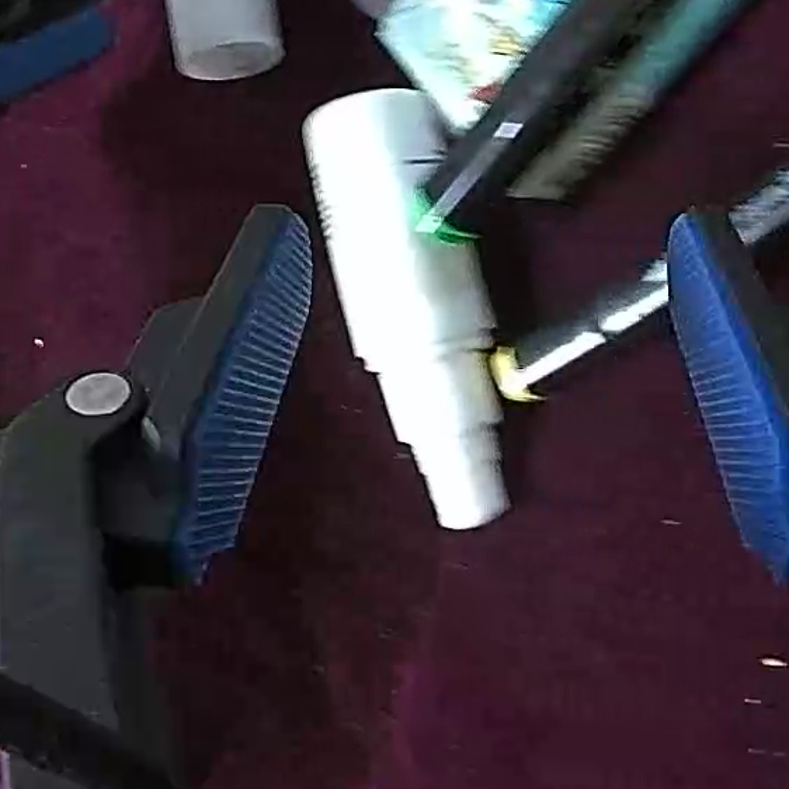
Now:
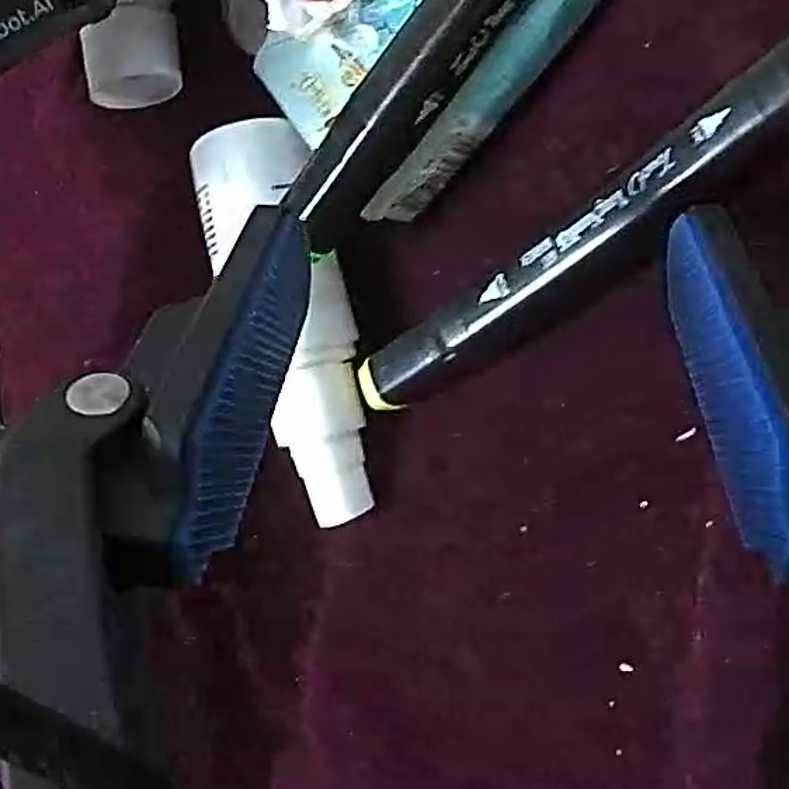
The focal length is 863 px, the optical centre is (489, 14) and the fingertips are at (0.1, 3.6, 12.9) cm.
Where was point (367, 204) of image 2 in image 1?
[515, 181]
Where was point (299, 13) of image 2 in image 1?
out of view
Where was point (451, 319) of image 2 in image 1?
[610, 302]
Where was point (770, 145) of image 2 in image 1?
out of view
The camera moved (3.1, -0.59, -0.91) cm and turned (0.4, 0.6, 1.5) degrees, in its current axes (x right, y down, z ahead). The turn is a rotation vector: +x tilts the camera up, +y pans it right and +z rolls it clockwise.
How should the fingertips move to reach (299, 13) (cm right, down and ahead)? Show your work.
Match in image 1: out of view, so can't triangulate
Depth by eye ≈ 19.4 cm
Right of the camera = (x − centre x) × depth ÷ focal length = (299 − 489) × 19.4 ÷ 863 = -4.3 cm
Down from the camera = (y − centre y) × depth ÷ focal length = (13 − 14) × 19.4 ÷ 863 = 0.0 cm
From the fingertips = (right, down, depth) − fingertips = (-4.3, 0.0, 19.4) − (0.1, 3.6, 12.9) = (-4.4, -3.6, 6.5) cm
Between the fingers? no
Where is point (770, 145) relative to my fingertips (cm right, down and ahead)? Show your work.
Match in image 1: out of view, so can't triangulate
Depth by eye ≈ 13.6 cm
Right of the camera ≈ 4.6 cm
Down from the camera ≈ 2.2 cm
From the fingertips = (right, down, depth) − fingertips = (4.6, 2.2, 13.6) − (0.1, 3.6, 12.9) = (4.5, -1.4, 0.7) cm
Between the fingers? maybe
